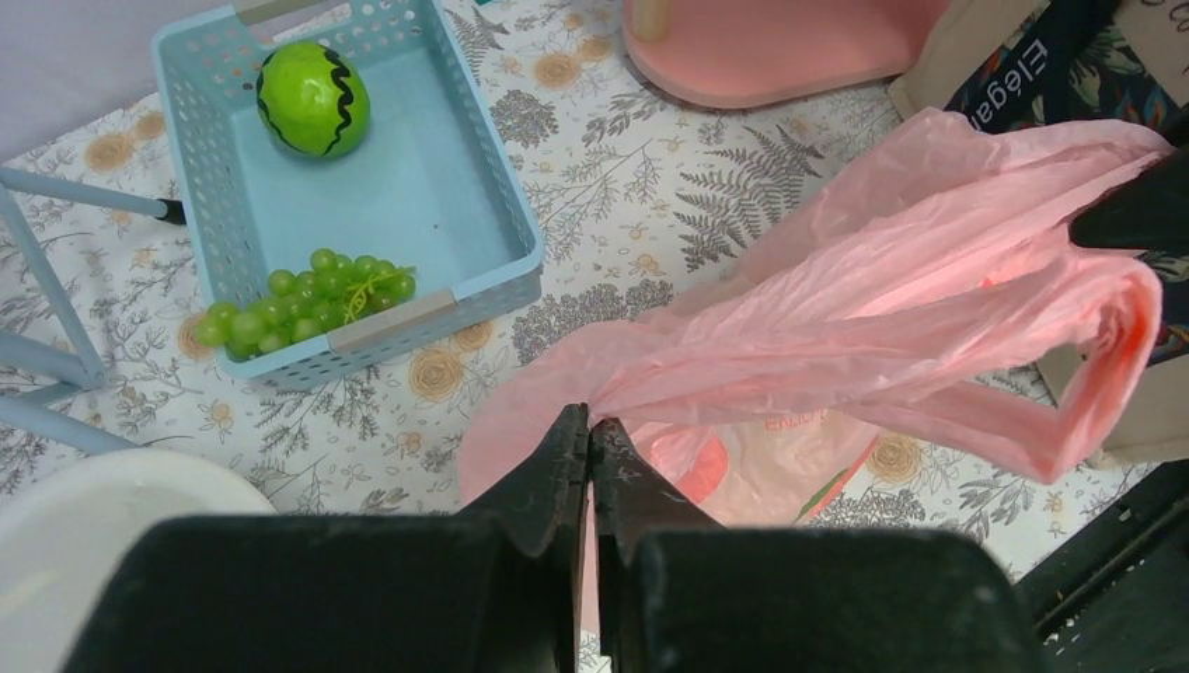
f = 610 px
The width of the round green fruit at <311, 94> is 78 mm.
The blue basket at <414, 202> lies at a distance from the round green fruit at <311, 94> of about 103 mm.
